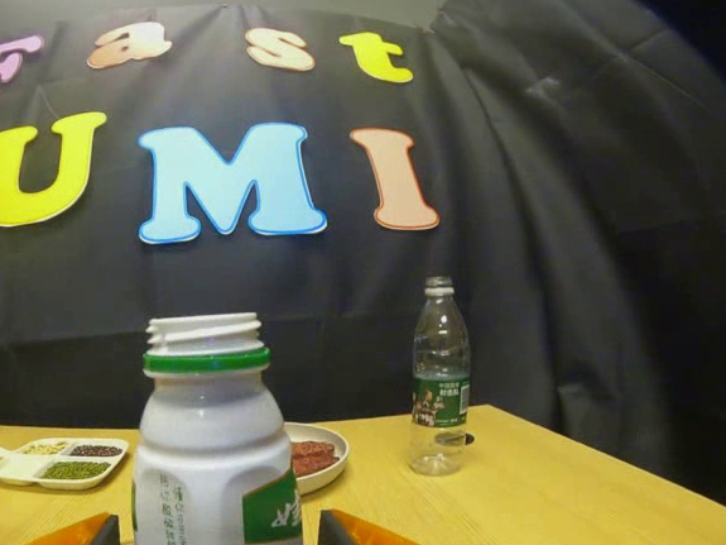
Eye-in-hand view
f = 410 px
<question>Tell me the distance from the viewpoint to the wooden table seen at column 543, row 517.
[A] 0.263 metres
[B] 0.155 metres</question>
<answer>A</answer>
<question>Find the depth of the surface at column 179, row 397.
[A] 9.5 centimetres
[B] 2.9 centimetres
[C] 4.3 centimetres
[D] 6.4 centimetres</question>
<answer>A</answer>
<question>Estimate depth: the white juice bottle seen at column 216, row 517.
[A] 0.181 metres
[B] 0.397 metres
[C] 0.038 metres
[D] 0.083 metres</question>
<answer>D</answer>
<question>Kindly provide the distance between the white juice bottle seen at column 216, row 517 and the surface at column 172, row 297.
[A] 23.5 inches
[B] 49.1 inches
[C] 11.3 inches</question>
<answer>A</answer>
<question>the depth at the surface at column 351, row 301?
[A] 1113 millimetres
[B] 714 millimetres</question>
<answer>B</answer>
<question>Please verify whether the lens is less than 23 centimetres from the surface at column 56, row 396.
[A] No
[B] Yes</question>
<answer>A</answer>
